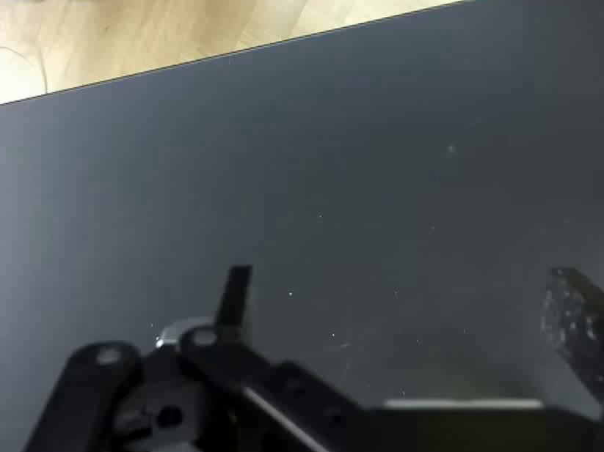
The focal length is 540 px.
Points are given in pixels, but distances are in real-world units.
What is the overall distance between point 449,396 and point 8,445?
0.410 m

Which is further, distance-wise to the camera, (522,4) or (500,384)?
(500,384)

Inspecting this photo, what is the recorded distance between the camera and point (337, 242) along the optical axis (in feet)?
1.573

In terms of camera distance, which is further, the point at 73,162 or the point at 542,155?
the point at 542,155

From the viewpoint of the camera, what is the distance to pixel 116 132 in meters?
0.414

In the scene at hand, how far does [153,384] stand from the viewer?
0.110m

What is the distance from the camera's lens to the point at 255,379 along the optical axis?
0.095 meters

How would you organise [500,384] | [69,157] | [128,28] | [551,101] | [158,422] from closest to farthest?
[158,422] < [69,157] < [551,101] < [500,384] < [128,28]

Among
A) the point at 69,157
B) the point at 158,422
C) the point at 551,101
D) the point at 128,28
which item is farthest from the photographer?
the point at 128,28

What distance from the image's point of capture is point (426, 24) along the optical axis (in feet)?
1.474

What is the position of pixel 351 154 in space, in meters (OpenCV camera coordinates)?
(0.043, -0.062, 0.462)

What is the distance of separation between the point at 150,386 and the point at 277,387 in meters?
0.032

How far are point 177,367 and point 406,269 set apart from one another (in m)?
0.410

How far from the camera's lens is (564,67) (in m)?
0.487

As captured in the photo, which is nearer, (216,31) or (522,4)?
(522,4)

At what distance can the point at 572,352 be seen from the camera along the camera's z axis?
0.473ft

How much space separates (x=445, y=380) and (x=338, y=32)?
35.1 cm

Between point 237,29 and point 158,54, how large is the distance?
6.81 inches

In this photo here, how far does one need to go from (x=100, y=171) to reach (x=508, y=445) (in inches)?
15.39

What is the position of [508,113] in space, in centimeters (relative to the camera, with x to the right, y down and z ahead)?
(18.6, -10.2, 48.6)

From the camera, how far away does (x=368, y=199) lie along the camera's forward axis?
47.6cm

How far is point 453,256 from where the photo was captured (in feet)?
1.673

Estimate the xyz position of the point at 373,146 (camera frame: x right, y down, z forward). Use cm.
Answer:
(6.1, -6.8, 46.5)
